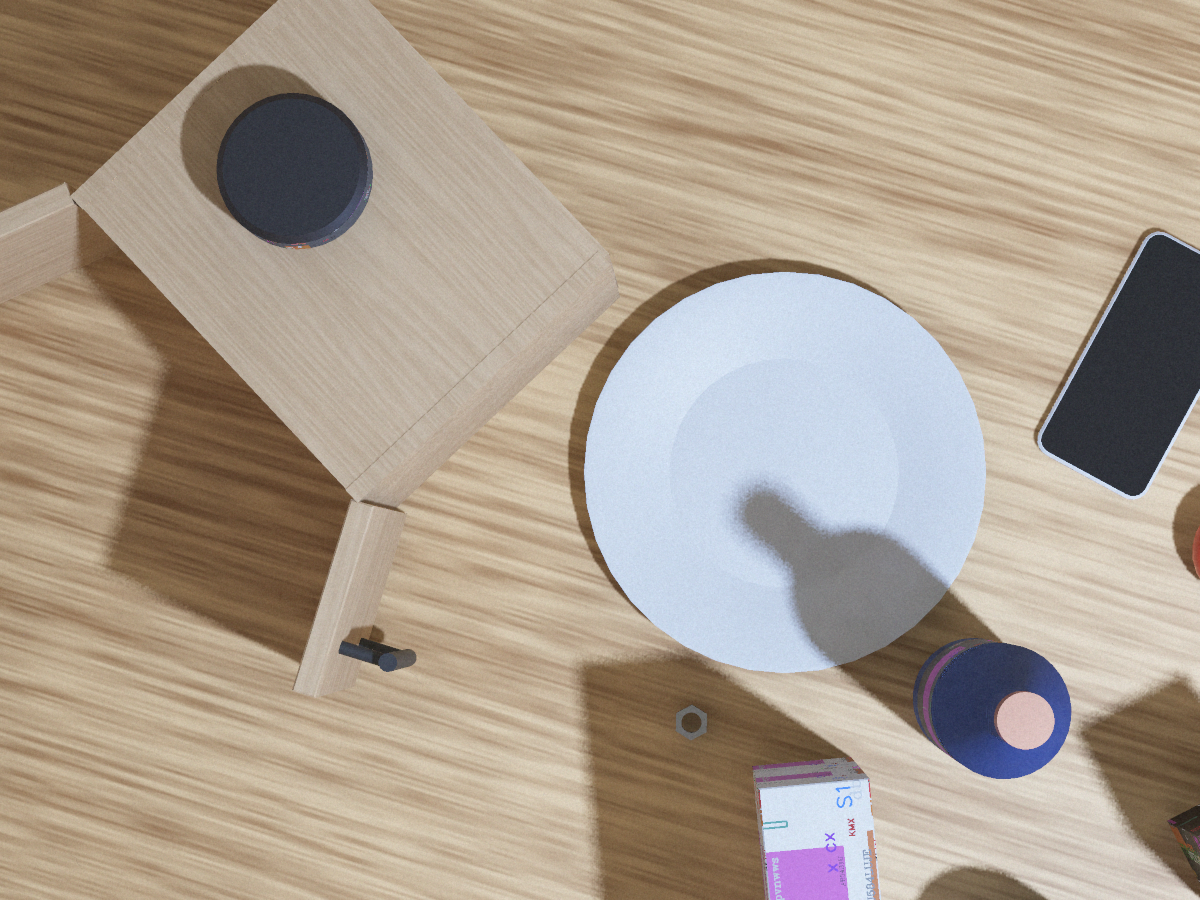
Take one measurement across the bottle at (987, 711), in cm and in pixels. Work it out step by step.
Actual span ≈ 7.4 cm
Opposite edges: (956, 759), (1029, 649)
Span in the image = √((1029 - 956)² + (759 - 649)²) = 132 px
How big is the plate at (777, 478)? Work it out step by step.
Actual span ≈ 24.8 cm
Opposite edges: (643, 613), (925, 331)
Span in the image = √((925 - 643)² + (613 - 331)²) = 399 px
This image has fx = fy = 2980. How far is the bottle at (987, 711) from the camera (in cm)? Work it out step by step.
Distance = focal length · actual span / span in the image = 2980 · 7.4 / 132 = 167.1 cm
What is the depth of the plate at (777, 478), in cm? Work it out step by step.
Distance = focal length · actual span / span in the image = 2980 · 24.8 / 399 = 185.2 cm
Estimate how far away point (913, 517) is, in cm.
186.1
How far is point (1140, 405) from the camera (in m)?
1.86
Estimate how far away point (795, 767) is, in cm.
181.1
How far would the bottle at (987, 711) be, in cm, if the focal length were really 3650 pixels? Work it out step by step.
Distance = focal length · actual span / span in the image = 3650 · 7.4 / 132 = 204.6 cm
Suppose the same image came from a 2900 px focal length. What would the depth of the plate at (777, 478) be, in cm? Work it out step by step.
Distance = focal length · actual span / span in the image = 2900 · 24.8 / 399 = 180.3 cm
